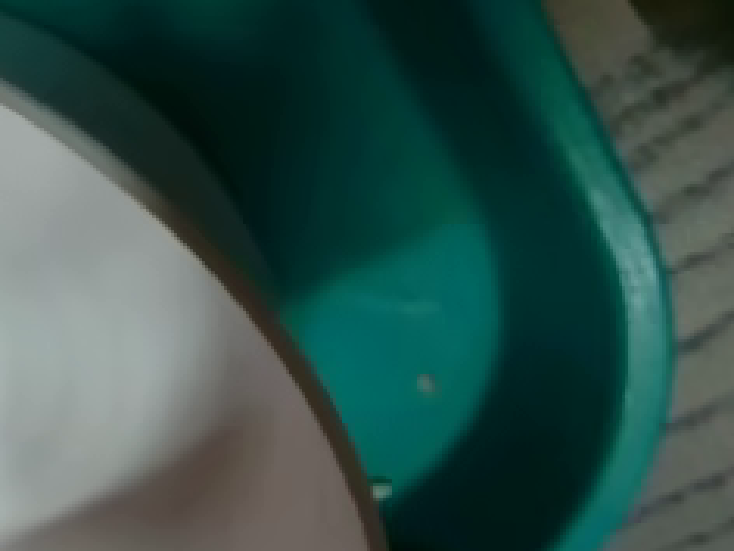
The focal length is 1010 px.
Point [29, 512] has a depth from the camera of 5.1 inches.
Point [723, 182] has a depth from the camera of 4.8 inches.
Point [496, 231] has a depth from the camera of 4.7 inches.
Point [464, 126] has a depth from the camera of 4.4 inches.
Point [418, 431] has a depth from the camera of 5.2 inches.
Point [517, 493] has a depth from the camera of 5.0 inches.
